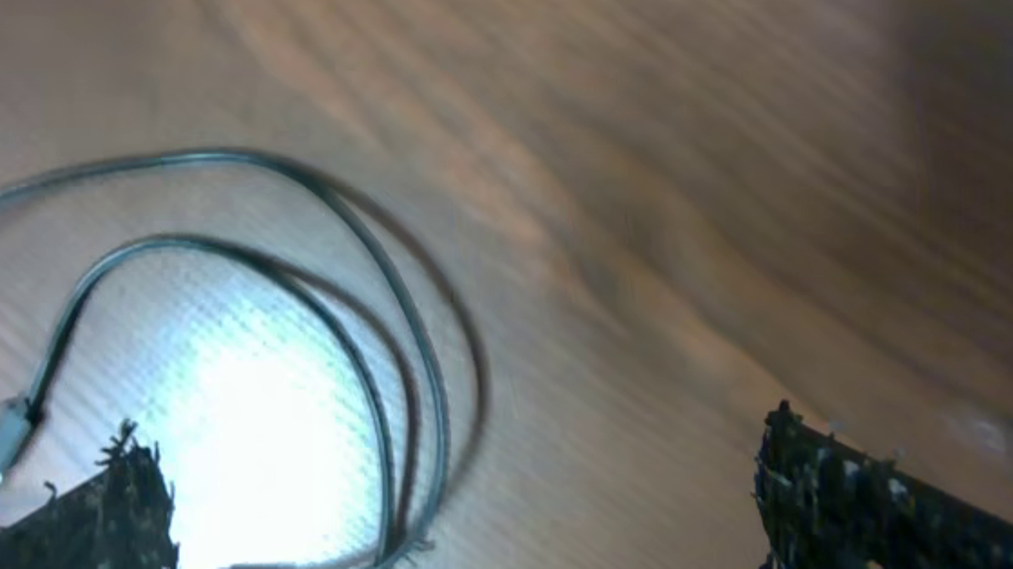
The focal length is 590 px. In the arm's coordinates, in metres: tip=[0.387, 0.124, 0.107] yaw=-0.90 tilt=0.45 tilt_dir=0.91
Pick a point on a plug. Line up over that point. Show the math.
Plug: pixel (9, 435)
Where the gripper would land: (485, 379)
Error right in the picture ≈ -0.194 m
Error up in the picture ≈ -0.027 m
Picture right, in the arm's axes = (cos(yaw), sin(yaw)) = (cos(-0.90), sin(-0.90)) = (0.622, -0.783)
Picture up, in the arm's axes = (-sin(yaw), cos(yaw)) = (0.783, 0.622)
Move = error right · picture right + error up · picture up = -0.194 · (0.622, -0.783) + (-0.027) · (0.783, 0.622) = (-0.142, 0.135) m
Target = tip + move = (0.387, 0.124) + (-0.142, 0.135) = (0.245, 0.259) m
Length of the move = √((-0.142)² + 0.135²) = 0.196 m
Lined up before the move (within 0.02 m)? 0.196 ≥ 0.02, so no
